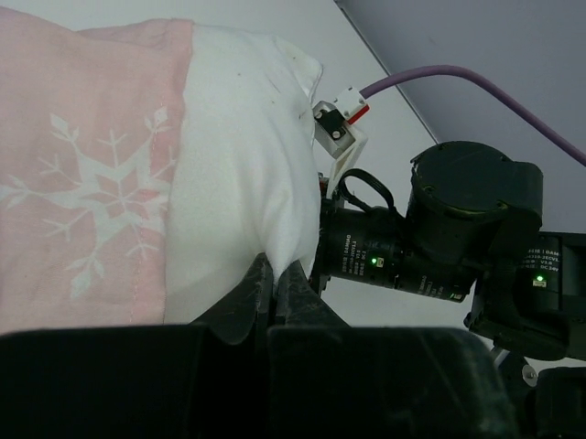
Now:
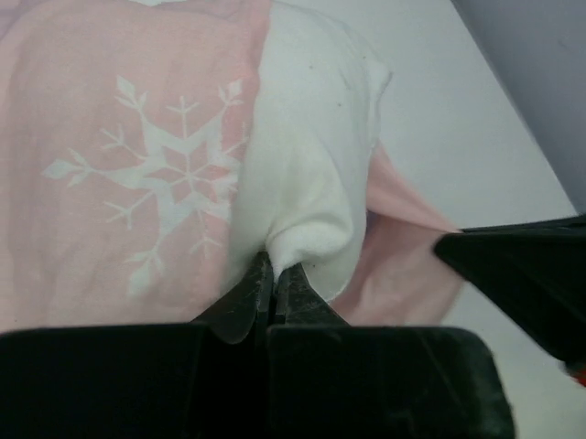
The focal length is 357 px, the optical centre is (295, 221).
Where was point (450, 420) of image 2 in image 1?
on the gripper
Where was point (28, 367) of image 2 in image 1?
on the gripper
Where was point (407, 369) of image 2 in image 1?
on the gripper
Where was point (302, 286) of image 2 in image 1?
on the gripper
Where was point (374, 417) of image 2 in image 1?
on the gripper
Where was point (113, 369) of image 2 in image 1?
on the gripper
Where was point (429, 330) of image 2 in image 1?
on the gripper
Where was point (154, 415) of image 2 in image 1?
on the gripper
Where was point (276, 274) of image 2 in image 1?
on the gripper
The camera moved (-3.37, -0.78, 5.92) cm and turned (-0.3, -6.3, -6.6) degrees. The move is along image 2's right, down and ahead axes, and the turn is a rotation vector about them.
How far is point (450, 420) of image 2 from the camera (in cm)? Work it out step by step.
In image 1: it moves with the camera, so can't triangulate
Estimated depth ≈ 2.9 cm
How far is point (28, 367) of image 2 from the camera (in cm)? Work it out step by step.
In image 1: it moves with the camera, so can't triangulate
Estimated depth ≈ 3.2 cm
